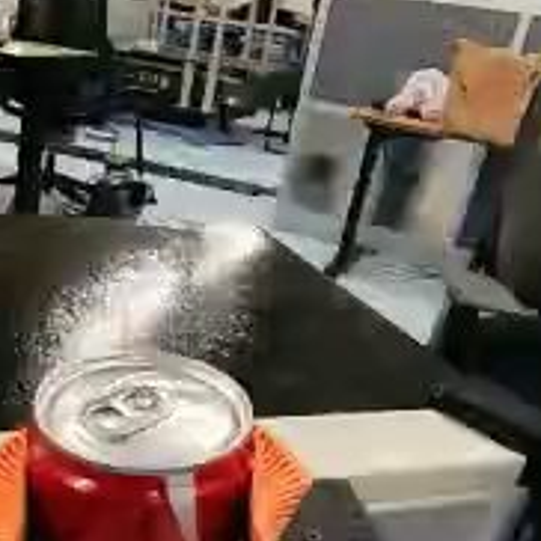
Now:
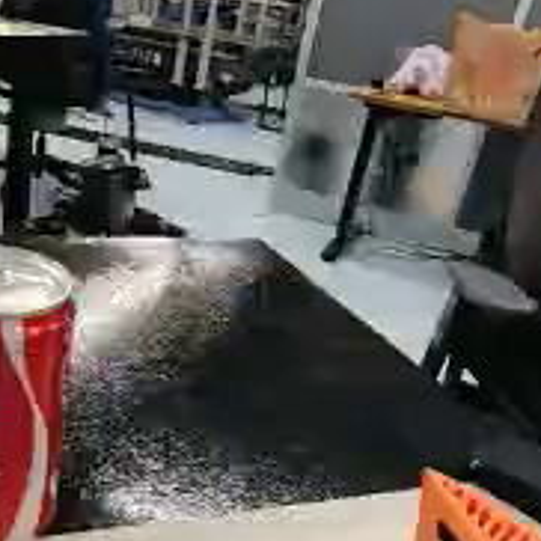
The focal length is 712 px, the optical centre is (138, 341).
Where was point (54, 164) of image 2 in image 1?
[63, 182]
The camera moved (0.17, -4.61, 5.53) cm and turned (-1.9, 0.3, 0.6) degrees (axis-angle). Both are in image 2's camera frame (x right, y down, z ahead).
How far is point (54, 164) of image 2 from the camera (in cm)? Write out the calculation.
Same point in image 1: (63, 182)
Lens distortion: small
With the camera's turn undone = (63, 182) rotated by (1.9, -0.3, -0.6) degrees = (57, 158)
Disparity in y = 158 − 164 = -6 px, too small to triangulate
Depth ≈ 333.1 cm
